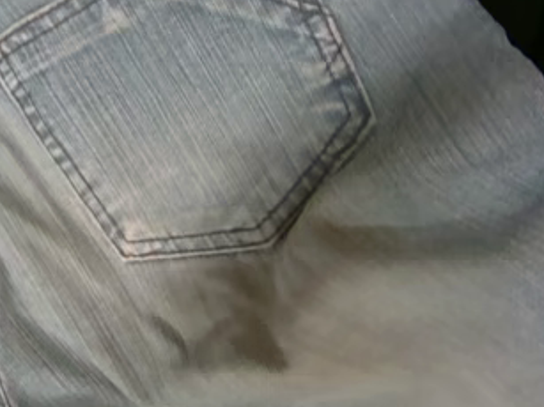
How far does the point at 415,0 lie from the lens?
227 mm

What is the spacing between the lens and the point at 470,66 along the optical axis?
0.226 m

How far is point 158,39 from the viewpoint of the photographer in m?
0.234

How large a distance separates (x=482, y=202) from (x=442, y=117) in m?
0.036

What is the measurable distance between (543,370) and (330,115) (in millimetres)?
131

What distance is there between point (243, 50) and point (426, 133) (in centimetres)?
7.7

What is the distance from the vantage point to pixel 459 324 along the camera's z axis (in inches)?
9.61

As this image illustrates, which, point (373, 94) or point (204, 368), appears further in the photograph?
point (204, 368)

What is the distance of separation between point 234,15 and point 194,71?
0.027 meters

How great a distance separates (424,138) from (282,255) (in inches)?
2.78

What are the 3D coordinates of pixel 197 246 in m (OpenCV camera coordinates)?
(-0.032, 0.019, 0.245)

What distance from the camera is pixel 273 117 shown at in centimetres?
23.6

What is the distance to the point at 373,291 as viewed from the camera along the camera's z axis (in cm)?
24.4

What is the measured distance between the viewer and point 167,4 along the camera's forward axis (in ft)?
0.759

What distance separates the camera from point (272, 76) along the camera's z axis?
0.234 metres

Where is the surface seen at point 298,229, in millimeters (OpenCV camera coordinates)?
(10, 11, 242)

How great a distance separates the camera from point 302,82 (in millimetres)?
233

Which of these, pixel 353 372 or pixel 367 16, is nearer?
pixel 367 16

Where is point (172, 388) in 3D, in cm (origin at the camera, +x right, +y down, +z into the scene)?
(-4.5, 8.5, 25.5)

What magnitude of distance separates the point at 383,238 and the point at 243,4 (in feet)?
0.352
